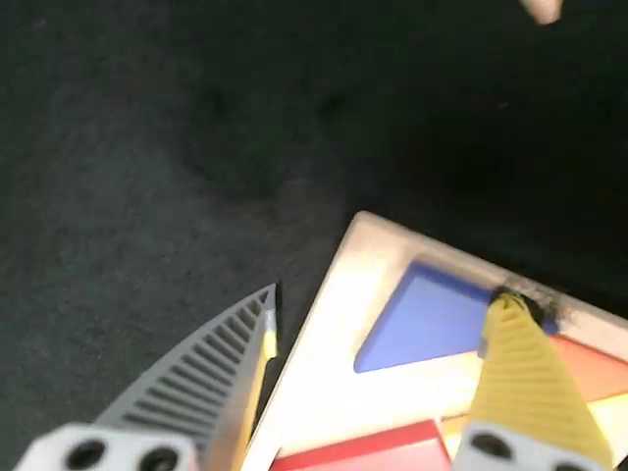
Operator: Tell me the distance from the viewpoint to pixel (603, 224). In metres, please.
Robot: 0.13 metres
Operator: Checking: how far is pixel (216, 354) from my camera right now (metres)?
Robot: 0.10 metres
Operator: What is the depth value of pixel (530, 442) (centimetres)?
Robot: 7 centimetres
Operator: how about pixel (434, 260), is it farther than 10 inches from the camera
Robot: No
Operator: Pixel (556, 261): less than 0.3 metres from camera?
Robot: Yes
